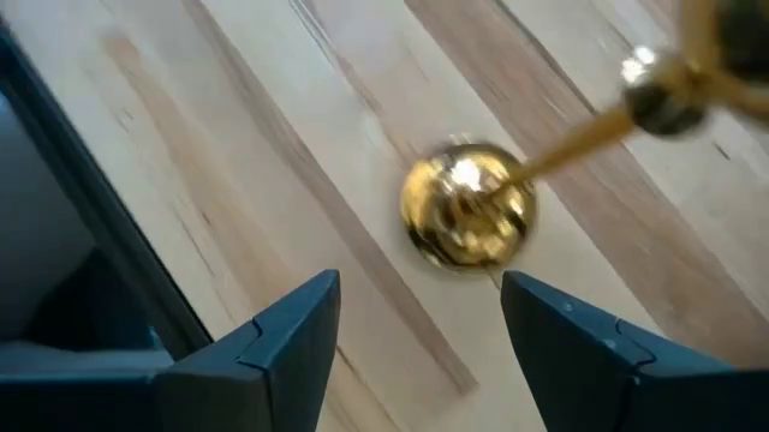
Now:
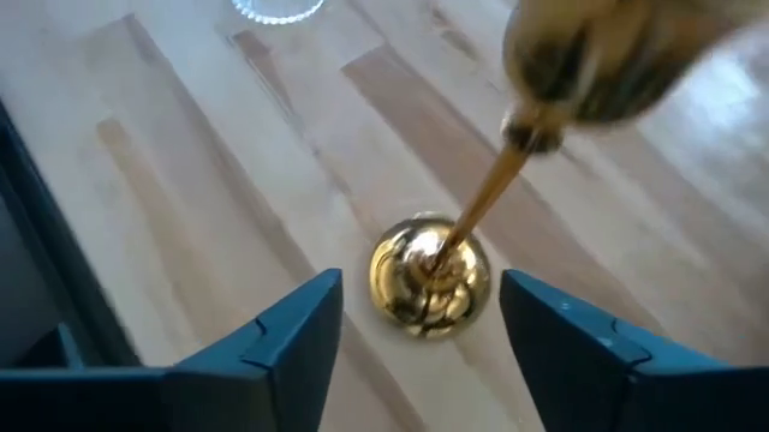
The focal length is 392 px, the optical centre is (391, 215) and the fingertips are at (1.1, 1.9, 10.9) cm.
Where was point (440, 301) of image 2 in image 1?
[477, 240]
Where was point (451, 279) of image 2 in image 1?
[493, 217]
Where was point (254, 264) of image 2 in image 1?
[277, 188]
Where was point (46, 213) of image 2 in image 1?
[61, 132]
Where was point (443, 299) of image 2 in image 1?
[481, 238]
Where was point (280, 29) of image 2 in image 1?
out of view
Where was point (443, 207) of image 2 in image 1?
[489, 130]
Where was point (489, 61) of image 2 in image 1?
out of view
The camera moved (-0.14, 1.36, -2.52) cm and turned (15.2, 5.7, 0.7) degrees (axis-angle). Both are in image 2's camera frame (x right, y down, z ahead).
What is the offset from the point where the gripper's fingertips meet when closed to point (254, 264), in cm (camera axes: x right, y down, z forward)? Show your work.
Same point in image 1: (277, 188)
Lens distortion: small
With the camera's turn undone = (277, 188) rotated by (-15.2, -5.7, -0.7) degrees = (231, 296)
Shift in y = 296 - 264 = 32 px
Pixels from centre = 296 - 215 = 81 px
Depth = (focal length * move down - pixels from centre * move ahead) / shift = (392 * 1.36 - 81 * (-2.52)) / 32 = (533.12 - (-204.12)) / 32 = 737.24 / 32 = 23.0 cm
Right of the camera = (x - centre x) * depth / focal length = (254 - 391) * 23.0 / 392 = -8.0 cm
Down from the camera = (y - centre y) * depth / focal length = (264 - 215) * 23.0 / 392 = 2.9 cm
From the fingertips = (right, down, depth) - fingertips = (-8.0, 2.9, 23.0) - (1.1, 1.9, 10.9) = (-9.1, 1.0, 12.1) cm
Would closing now pinch that exact spot? no
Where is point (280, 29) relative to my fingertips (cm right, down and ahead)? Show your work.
Same point in image 1: out of view, so can't triangulate
Depth by eye ~ 27.6 cm
Right of the camera ~ -7.9 cm
Down from the camera ~ -13.3 cm
From the fingertips = (right, down, depth) - fingertips = (-7.9, -13.3, 27.6) - (1.1, 1.9, 10.9) = (-9.0, -15.2, 16.7) cm
Would closing now pinch that exact spot? no
